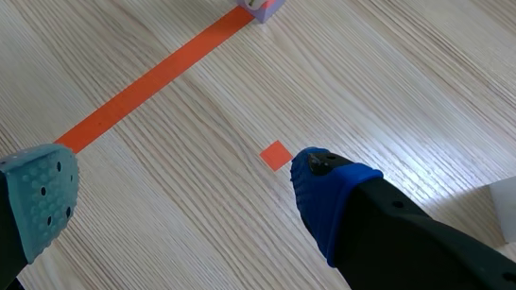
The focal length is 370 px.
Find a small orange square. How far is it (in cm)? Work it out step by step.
Location: (275, 155)
Endpoints: (267, 163), (285, 148)
Size in the image = √((285 - 267)² + (163 - 148)²) = 23 px
Actual size ≈ 2.0 cm
Distance = focal length × actual size / size in the image = 370 × 2.0 / 23 = 32.2 cm
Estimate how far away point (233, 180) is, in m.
0.30
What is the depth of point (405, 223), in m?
0.08
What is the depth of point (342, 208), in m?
0.10
